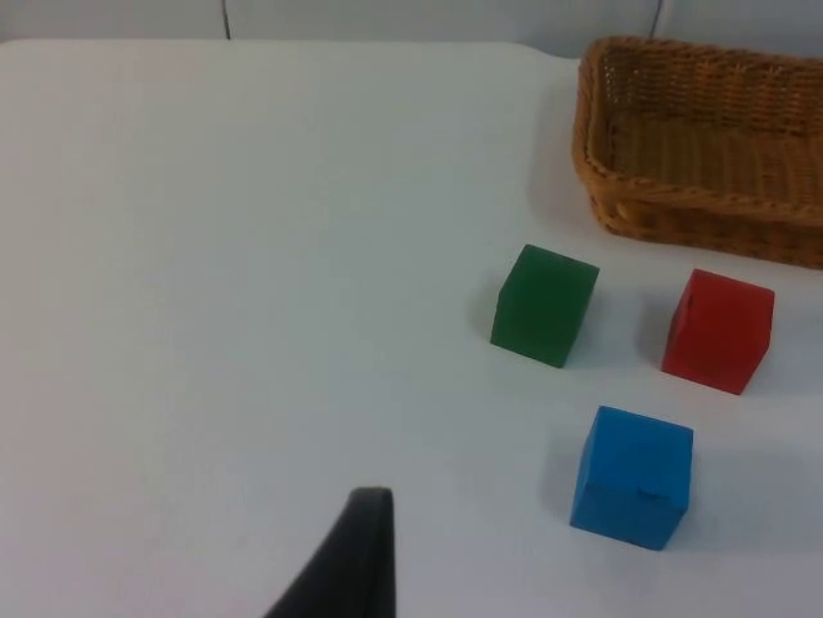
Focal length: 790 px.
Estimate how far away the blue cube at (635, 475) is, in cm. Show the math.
Physical size ~ 6.6 cm
Opposite edges: (619, 540), (651, 419)
Apparent size = sqrt((651 - 619)**2 + (540 - 419)**2) = 125 px
Depth = focal length * physical size / apparent size = 790 * 6.6 / 125 = 41.7 cm
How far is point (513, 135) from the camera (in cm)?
65.8
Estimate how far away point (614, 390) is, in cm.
49.0
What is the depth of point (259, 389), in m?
0.479
